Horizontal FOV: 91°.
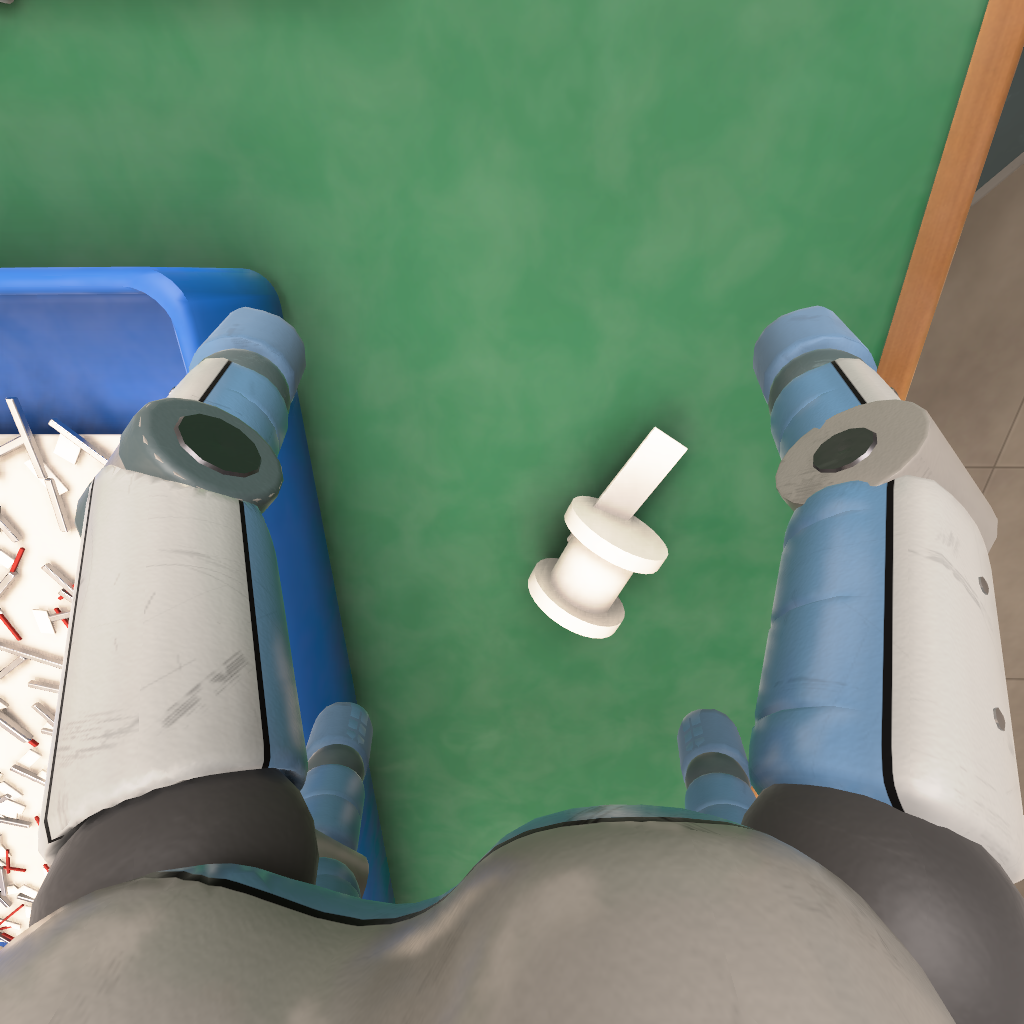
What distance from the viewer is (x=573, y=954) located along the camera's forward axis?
0.03 metres

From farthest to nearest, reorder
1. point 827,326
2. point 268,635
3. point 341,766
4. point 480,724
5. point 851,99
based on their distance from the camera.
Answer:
point 480,724 → point 851,99 → point 341,766 → point 827,326 → point 268,635

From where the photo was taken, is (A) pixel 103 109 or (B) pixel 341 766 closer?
(B) pixel 341 766

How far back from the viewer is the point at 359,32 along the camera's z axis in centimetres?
23.4

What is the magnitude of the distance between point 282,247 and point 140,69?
3.70 inches

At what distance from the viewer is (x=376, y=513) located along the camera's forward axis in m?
0.34

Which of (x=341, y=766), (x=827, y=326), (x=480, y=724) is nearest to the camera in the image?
(x=827, y=326)

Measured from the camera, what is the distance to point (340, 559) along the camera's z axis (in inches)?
14.18

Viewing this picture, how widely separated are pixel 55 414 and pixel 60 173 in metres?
0.14

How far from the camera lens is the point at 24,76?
0.24m

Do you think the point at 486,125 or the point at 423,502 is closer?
the point at 486,125

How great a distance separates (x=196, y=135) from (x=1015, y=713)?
81.26 inches

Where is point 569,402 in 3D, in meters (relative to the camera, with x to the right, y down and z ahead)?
(0.035, -0.067, 0.306)

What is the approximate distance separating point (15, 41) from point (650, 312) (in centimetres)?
33.9

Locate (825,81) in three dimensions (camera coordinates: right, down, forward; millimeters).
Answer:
(149, -204, 237)

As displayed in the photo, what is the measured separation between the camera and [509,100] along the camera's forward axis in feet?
0.80

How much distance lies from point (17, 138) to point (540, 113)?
26.8 cm

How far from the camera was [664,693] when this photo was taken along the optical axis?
0.41m

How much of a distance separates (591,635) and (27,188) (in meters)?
0.40

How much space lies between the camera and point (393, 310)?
28.6cm

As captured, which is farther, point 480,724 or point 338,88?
point 480,724

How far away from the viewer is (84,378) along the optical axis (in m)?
0.30

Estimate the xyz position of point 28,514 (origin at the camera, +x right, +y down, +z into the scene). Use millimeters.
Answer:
(-316, 2, 326)
